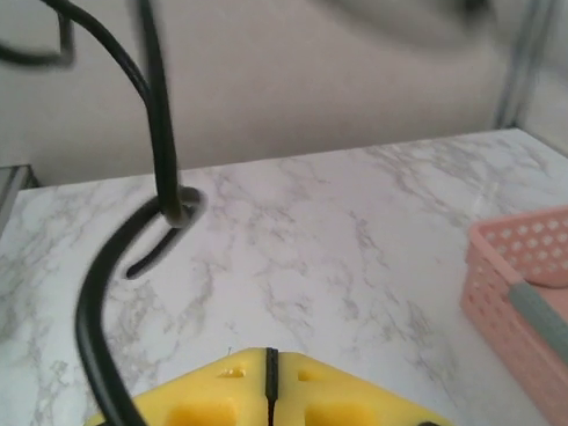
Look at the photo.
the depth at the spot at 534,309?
28.4 cm
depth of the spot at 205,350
35.7 cm
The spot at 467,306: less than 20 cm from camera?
no
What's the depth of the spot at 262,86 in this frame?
61.7 cm
